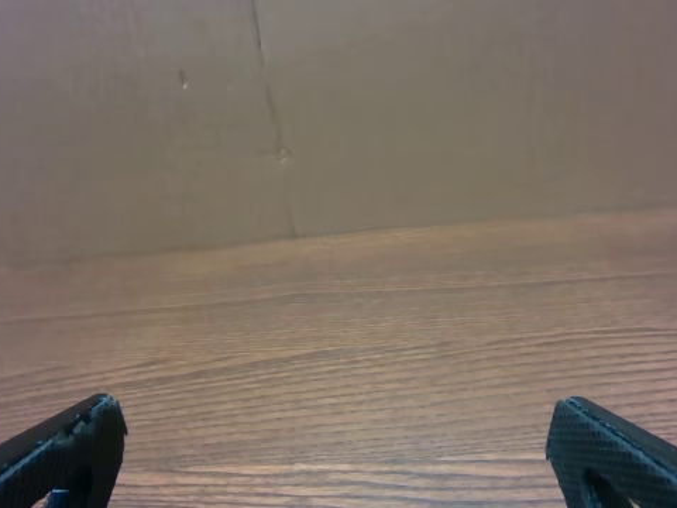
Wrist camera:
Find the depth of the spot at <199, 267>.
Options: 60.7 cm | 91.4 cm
60.7 cm
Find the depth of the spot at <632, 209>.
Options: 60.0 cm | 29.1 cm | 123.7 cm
60.0 cm
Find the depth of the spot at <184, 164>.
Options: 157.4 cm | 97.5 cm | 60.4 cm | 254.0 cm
60.4 cm
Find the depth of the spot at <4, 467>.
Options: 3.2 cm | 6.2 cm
6.2 cm
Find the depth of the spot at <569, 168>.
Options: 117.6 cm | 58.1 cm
58.1 cm
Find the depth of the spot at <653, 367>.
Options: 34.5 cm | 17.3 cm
34.5 cm
